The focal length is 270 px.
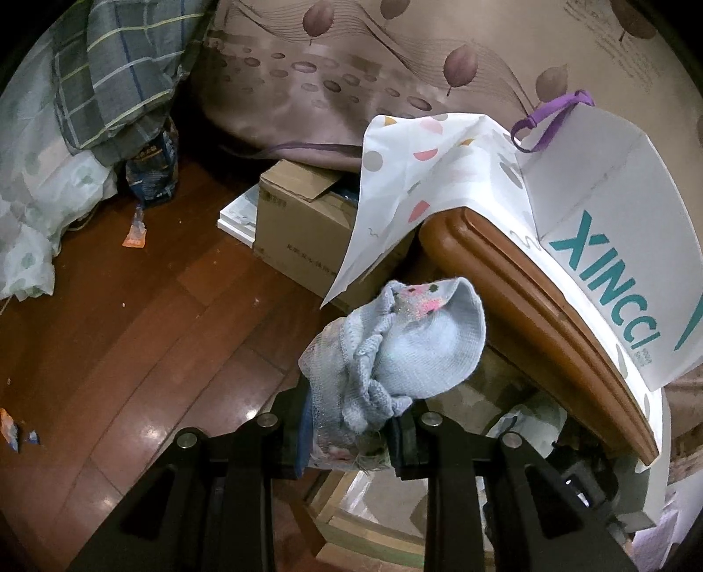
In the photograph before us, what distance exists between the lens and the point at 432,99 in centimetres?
36.1

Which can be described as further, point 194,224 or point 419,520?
point 194,224

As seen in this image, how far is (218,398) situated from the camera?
454mm

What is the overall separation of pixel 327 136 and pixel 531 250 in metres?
0.482

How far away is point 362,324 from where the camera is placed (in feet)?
0.318

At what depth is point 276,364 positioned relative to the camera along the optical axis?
528 mm

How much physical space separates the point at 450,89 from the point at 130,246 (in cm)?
79.0

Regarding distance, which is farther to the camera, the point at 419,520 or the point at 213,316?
the point at 213,316

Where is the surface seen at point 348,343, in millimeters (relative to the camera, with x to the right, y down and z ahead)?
(-1, 15, 93)

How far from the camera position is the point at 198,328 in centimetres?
50.4

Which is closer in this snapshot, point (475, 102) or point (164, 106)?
point (475, 102)

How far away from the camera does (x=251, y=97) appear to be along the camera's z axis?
0.453 metres

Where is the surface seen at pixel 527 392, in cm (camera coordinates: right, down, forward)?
(28.8, 15.2, 35.4)

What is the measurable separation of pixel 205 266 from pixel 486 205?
0.608m

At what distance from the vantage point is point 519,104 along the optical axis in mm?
303

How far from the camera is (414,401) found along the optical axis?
0.088 metres

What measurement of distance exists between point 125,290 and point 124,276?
0.139ft

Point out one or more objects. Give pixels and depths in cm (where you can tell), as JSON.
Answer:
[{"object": "cardboard box", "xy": [303, 229], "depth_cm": 48.8}, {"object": "open pale wood drawer", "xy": [374, 528], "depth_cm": 18.3}, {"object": "wooden floor", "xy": [132, 317], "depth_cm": 45.3}, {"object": "white paper bag", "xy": [615, 229]}, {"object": "dotted cloth", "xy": [431, 176]}]
